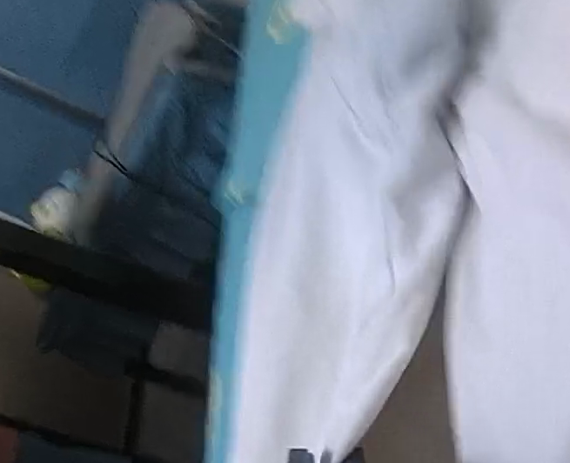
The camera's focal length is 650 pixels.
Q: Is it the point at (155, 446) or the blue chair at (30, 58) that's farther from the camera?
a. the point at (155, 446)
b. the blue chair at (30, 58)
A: a. the point at (155, 446)
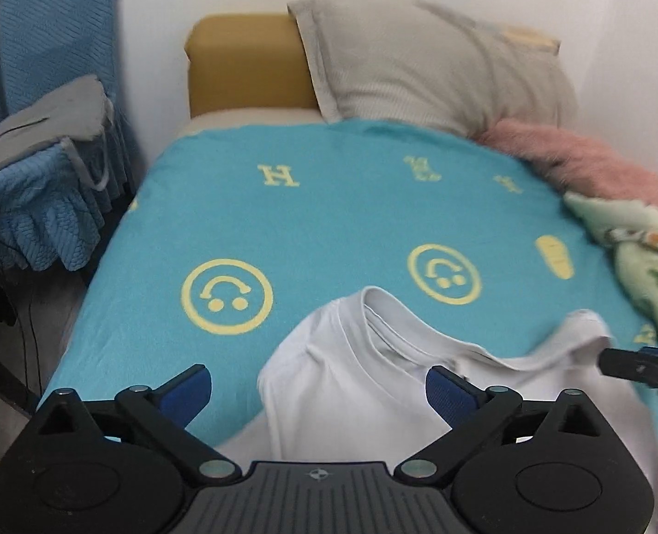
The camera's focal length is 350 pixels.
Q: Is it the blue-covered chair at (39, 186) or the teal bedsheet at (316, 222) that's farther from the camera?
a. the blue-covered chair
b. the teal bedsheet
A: a. the blue-covered chair
